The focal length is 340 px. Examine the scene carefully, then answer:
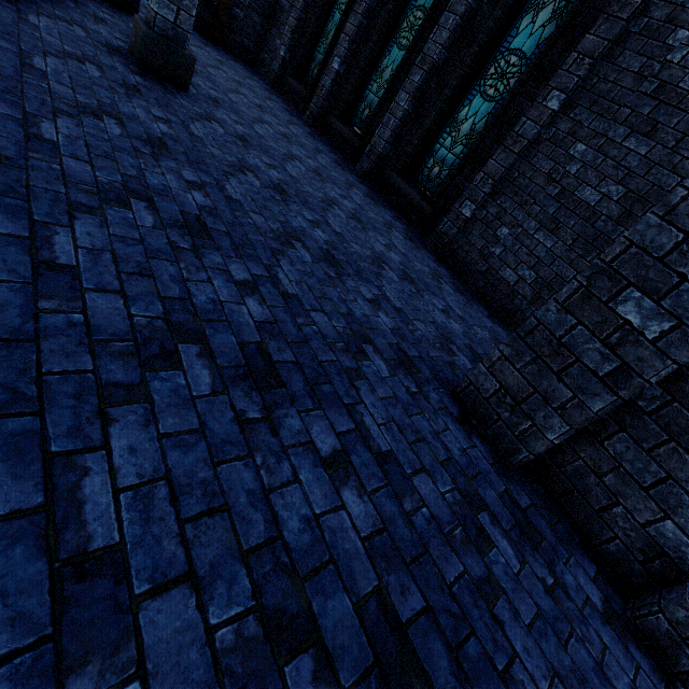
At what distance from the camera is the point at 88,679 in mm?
939

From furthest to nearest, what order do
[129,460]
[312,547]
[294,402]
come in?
[294,402]
[312,547]
[129,460]

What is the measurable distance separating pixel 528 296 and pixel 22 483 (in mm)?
6330

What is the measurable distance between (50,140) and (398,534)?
11.9 ft

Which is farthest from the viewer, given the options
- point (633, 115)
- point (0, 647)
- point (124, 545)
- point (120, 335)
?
point (633, 115)

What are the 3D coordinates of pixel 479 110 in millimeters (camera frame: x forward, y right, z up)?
(6809, 2670, 4628)

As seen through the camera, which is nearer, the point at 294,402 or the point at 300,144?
the point at 294,402

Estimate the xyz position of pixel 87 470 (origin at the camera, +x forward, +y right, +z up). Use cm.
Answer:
(127, -95, -47)

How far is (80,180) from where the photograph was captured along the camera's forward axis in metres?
2.44

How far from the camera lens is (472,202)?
6.39 metres

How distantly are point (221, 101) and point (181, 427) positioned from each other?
22.4ft

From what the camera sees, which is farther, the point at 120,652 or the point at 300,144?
the point at 300,144

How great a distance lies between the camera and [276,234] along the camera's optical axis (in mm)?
3570

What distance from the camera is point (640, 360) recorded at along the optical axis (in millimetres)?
2240

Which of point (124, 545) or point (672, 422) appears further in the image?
point (672, 422)

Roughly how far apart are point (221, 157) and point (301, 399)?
364 cm

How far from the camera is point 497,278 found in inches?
241

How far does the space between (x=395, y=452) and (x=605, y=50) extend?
666 centimetres

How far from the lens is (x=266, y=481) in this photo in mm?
1615

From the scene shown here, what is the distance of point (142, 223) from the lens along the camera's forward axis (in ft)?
8.15

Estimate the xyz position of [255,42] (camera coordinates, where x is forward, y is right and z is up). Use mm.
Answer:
(11594, -2989, 10163)

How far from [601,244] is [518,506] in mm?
4428

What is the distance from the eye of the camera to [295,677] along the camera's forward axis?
1.18 m
